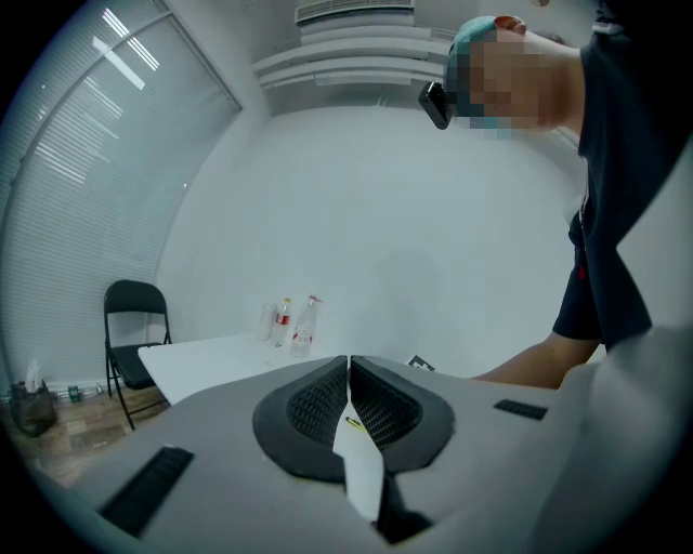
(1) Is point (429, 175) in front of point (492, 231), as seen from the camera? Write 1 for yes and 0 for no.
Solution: 0
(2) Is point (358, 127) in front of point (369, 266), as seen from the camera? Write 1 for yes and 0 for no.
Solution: 0
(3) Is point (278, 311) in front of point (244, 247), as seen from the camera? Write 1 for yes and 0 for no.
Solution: 1
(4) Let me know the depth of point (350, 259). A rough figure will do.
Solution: 798 millimeters
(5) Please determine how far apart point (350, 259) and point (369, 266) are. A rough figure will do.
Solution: 103 millimeters
